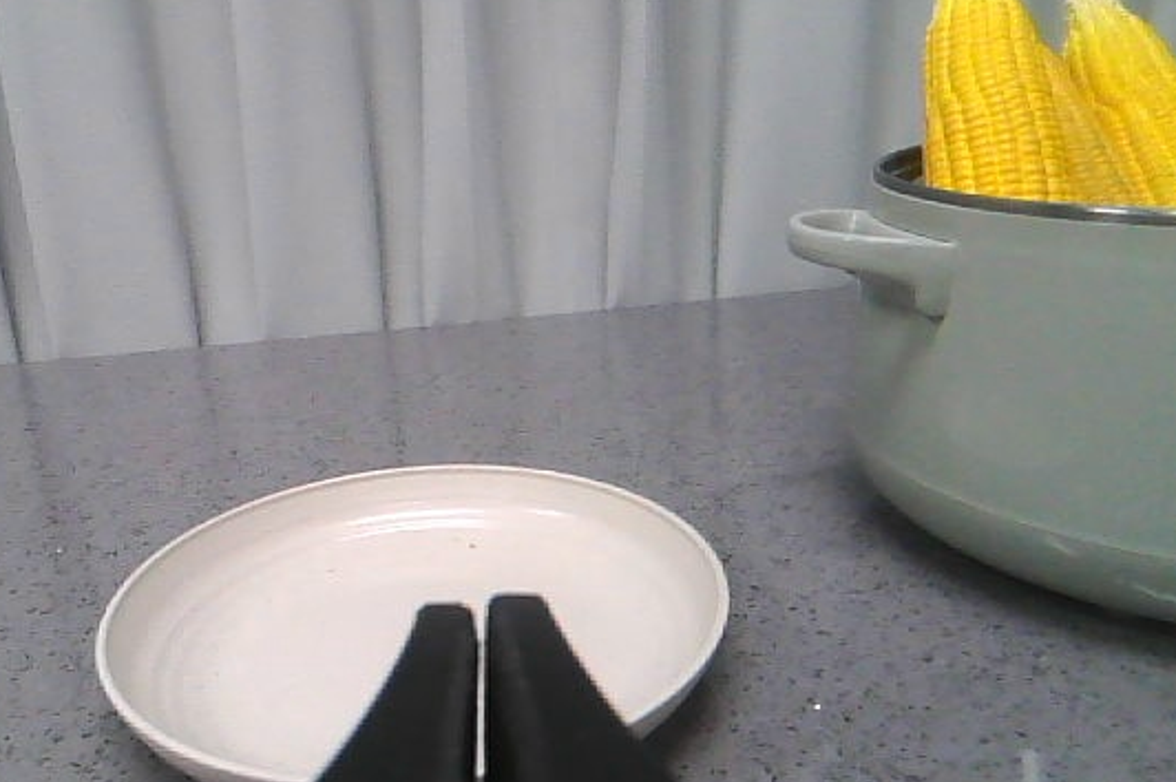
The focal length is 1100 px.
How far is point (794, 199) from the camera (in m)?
0.777
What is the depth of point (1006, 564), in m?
0.360
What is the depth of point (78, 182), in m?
0.712
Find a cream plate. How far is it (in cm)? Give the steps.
Position in the image: (248, 643)
Edge pixels: (105, 684), (718, 558)
Size in the image = sqrt((718 - 105)^2 + (684 - 558)^2) = 626 px
Real size: about 18.9 cm
Depth = focal length * real size / size in the image = 1100 * 18.9 / 626 = 33.2 cm
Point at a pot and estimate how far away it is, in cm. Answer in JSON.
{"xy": [1029, 416], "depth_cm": 33.4}
